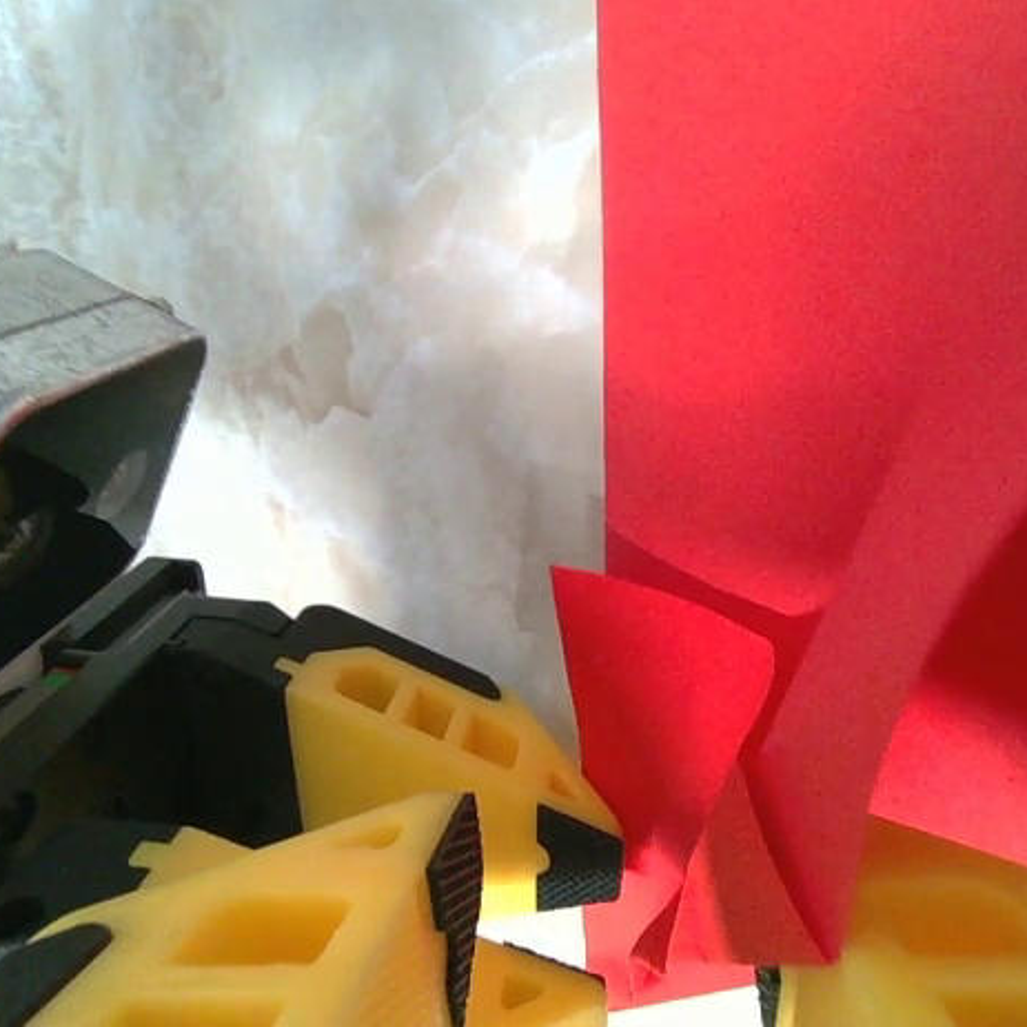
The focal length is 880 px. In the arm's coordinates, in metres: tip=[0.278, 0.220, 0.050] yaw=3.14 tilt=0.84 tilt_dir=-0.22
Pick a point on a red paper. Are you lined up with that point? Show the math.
Red paper: pixel (921, 200)
Where the gripper would land if it went straight down: (807, 718)
Offset right in the picture ≈ 0.010 m
Offset up in the picture ≈ 0.065 m
Picture right, in the arm's axes = (cos(yaw), sin(yaw)) = (cos(3.14), sin(3.14)) = (-1.000, 0.002)
Picture up, in the arm's axes = (-sin(yaw), cos(yaw)) = (-0.002, -1.000)
Move = offset right * picture right + offset up * picture up = 0.010 * (-1.000, 0.002) + 0.065 * (-0.002, -1.000) = (-0.010, -0.065) m
Goal = tip + move = (0.278, 0.220) + (-0.010, -0.065) = (0.268, 0.155) m
Length of the move = sqrt((-0.010)^2 + (-0.065)^2) = 0.066 m
Lined up (within 0.02 m)? 0.066 >= 0.02, so no
